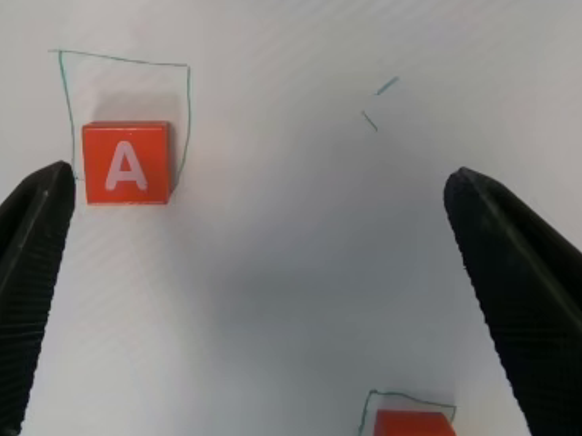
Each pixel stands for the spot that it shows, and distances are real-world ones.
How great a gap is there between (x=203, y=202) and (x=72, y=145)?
0.056 metres

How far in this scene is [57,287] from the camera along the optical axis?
203 millimetres

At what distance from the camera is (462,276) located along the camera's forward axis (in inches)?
8.79

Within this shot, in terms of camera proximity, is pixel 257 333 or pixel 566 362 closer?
pixel 566 362

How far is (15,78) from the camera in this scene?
6.99 inches

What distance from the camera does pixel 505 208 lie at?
111mm

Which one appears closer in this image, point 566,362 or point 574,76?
point 566,362

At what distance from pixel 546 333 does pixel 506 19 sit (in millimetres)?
142

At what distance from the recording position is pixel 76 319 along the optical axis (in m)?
0.208

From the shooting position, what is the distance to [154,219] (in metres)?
0.200

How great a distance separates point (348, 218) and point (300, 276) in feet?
0.101

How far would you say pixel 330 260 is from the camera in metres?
0.214

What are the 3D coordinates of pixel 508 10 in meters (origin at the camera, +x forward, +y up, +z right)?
(0.195, 0.075, 0.078)

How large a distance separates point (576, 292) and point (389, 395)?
0.511 feet

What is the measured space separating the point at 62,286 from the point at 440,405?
172 millimetres

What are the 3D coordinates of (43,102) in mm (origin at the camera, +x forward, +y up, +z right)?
(181, 44, -94)

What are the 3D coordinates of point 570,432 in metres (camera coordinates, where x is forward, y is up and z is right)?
(0.089, -0.034, 0.043)

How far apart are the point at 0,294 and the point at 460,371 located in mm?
205

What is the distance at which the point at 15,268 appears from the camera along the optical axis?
8.5cm

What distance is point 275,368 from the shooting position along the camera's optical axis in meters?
0.225

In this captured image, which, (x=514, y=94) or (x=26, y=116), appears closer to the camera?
(x=26, y=116)

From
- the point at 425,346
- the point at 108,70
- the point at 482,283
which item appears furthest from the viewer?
the point at 425,346

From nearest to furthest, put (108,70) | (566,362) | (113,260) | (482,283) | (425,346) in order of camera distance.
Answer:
1. (566,362)
2. (482,283)
3. (108,70)
4. (113,260)
5. (425,346)
